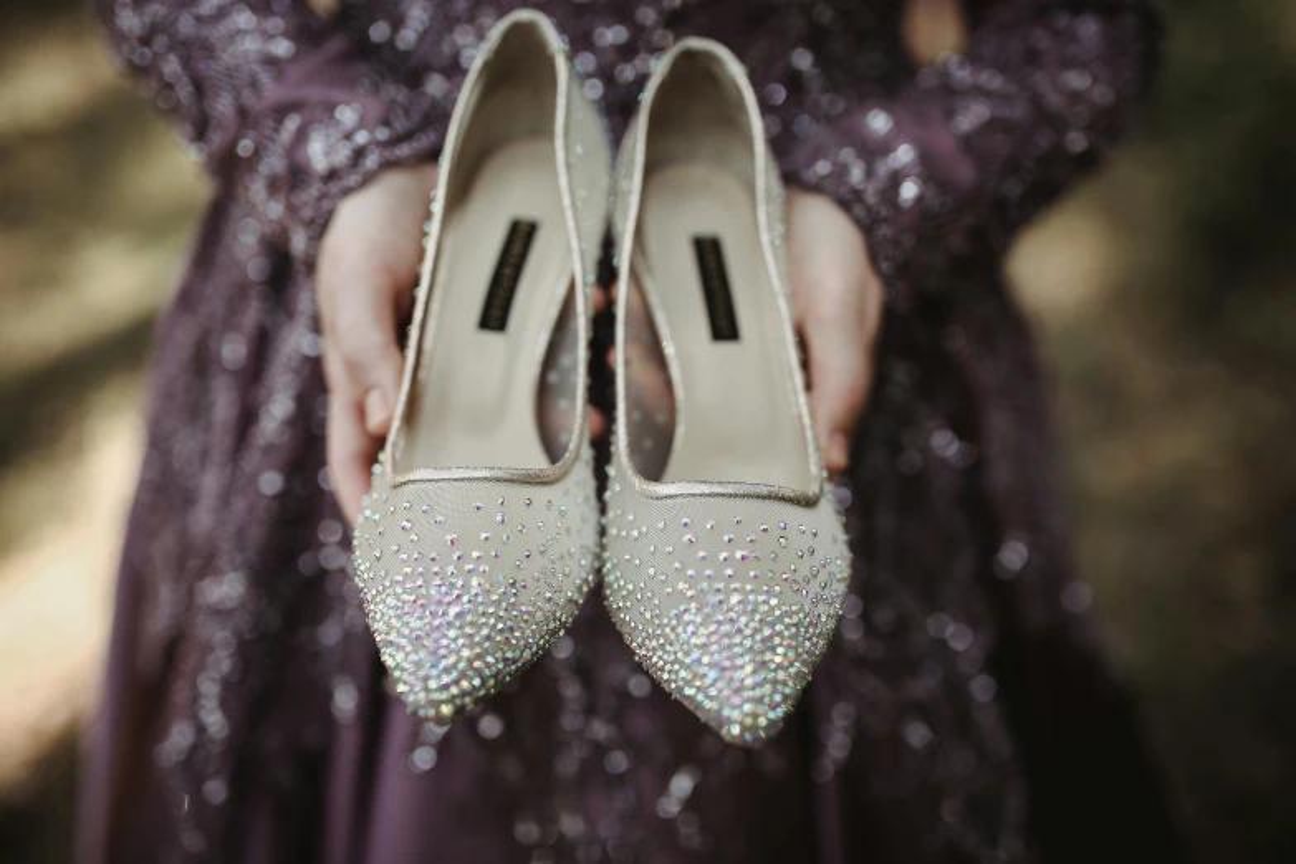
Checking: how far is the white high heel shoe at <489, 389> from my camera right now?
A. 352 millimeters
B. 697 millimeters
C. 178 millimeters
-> A. 352 millimeters
